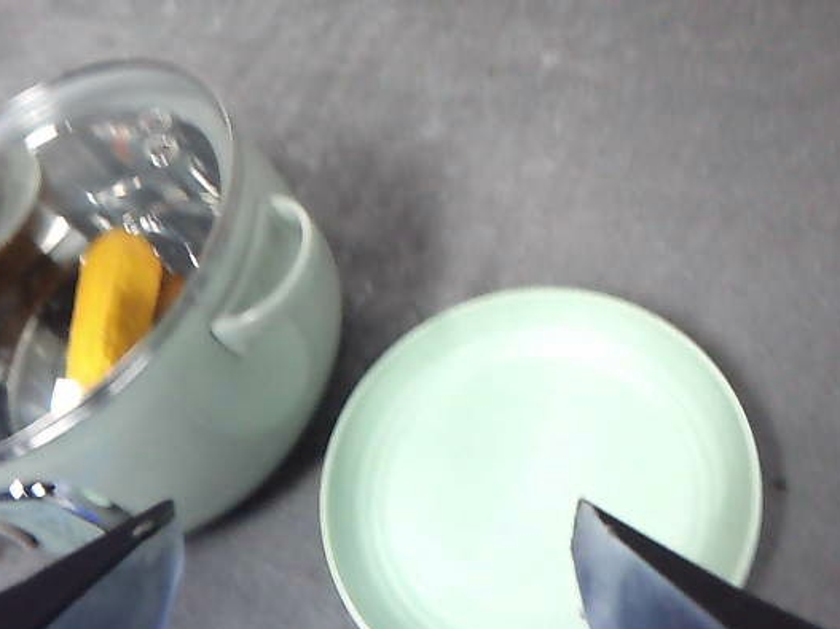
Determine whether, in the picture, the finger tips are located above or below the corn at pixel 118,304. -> below
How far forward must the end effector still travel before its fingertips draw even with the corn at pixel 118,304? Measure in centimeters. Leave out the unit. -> 26.8
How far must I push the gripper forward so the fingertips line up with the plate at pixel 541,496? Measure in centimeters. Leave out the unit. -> 18.9
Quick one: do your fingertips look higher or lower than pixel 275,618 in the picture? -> higher
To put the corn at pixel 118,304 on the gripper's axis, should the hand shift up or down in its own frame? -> down
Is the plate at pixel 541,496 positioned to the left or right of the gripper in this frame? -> right
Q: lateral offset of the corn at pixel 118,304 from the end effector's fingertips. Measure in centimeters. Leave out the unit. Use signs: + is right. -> -14.1
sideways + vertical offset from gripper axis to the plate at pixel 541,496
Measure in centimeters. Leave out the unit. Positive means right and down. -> [8.0, 10.7]
